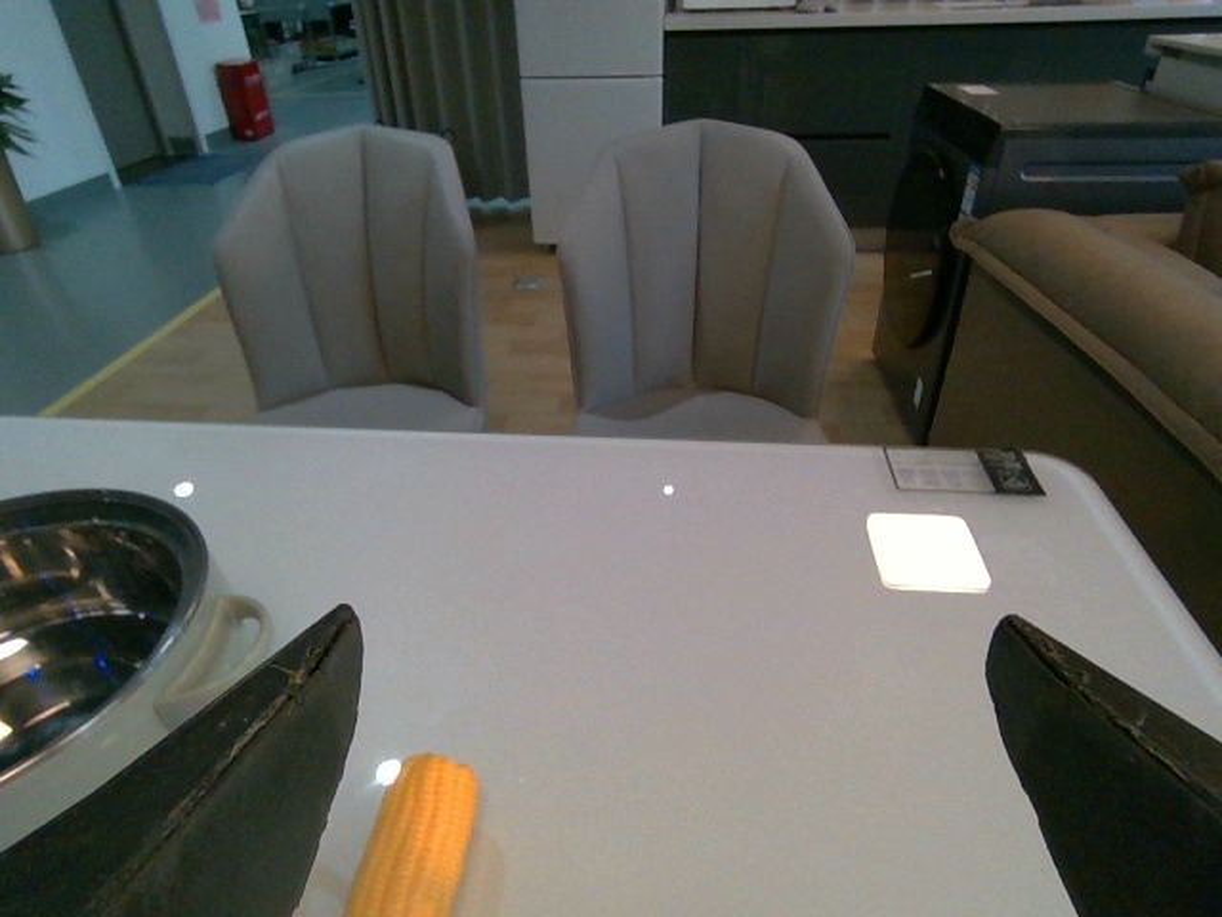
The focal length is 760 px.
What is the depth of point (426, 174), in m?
1.168
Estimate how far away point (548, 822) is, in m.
0.437
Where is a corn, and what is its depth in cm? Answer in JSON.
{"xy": [409, 874], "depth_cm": 36.0}
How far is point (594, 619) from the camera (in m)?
0.588
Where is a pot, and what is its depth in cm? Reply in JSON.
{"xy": [125, 631], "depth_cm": 48.4}
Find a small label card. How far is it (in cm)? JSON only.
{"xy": [919, 469], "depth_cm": 75.5}
